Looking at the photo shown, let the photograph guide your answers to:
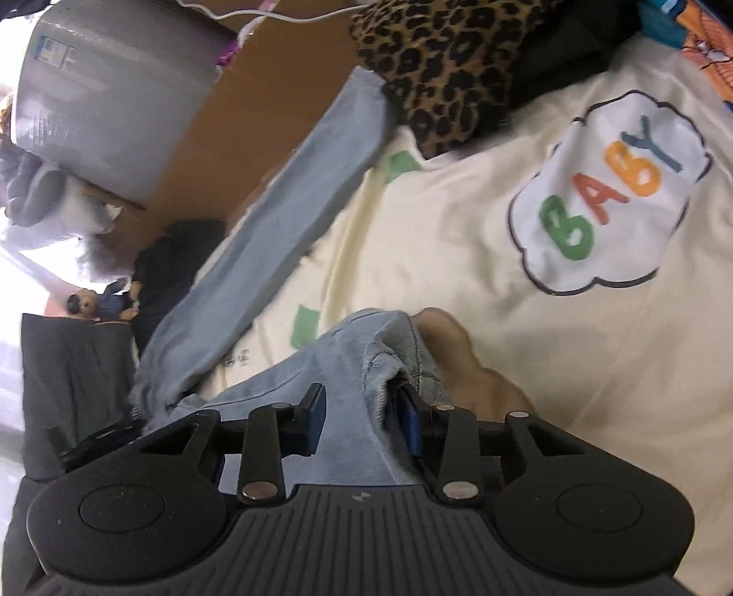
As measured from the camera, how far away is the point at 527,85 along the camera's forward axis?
0.216 m

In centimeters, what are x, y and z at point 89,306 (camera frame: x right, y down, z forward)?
(-88.2, 0.4, 83.7)

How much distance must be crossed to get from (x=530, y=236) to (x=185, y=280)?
0.796m

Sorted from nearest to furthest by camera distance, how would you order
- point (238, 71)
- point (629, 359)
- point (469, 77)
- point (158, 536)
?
point (158, 536) < point (629, 359) < point (469, 77) < point (238, 71)

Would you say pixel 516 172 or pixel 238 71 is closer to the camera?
pixel 516 172

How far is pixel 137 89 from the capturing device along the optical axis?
53.1 centimetres

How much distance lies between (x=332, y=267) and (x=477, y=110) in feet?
0.684

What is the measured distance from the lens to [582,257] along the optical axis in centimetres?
18.0

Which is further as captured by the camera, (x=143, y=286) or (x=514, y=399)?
(x=143, y=286)

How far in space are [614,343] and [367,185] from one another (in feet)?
0.947

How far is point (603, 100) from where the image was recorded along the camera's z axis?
0.174 meters

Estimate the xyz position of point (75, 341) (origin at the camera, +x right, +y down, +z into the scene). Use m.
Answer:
(-0.863, 0.110, 0.745)

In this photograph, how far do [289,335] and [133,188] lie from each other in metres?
0.794

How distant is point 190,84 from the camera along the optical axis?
0.560 meters

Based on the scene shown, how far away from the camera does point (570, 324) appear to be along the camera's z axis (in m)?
0.178

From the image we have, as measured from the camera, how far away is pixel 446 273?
0.826ft

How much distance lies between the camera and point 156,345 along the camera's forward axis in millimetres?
729
